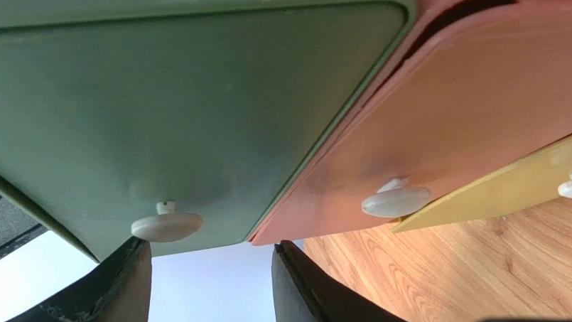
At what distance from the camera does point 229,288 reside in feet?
2.37

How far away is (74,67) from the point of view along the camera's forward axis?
0.189ft

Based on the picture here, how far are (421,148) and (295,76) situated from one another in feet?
0.17

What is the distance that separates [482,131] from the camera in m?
0.11

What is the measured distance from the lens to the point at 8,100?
61 millimetres

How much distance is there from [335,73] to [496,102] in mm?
37

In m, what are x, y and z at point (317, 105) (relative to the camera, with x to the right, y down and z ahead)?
(0.005, -0.009, 0.081)

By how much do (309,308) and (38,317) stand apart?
49 mm

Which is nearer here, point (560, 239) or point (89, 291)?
point (89, 291)

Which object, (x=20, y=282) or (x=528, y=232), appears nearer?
(x=528, y=232)

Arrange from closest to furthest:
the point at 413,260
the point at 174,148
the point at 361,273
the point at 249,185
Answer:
the point at 174,148, the point at 249,185, the point at 413,260, the point at 361,273

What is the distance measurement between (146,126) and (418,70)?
0.146ft

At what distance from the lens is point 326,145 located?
0.326ft

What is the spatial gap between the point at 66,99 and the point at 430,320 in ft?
1.15

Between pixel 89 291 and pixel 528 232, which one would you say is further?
pixel 528 232

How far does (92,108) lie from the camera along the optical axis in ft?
0.22

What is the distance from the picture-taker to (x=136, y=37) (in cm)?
5.5

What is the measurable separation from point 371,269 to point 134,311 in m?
0.38

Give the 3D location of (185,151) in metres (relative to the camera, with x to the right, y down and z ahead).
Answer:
(-0.020, -0.002, 0.090)

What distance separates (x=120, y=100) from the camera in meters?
0.07

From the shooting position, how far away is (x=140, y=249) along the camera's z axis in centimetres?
12.0

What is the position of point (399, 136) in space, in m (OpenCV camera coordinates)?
(0.023, -0.005, 0.101)

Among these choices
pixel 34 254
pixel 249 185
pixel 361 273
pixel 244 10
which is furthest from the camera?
pixel 34 254
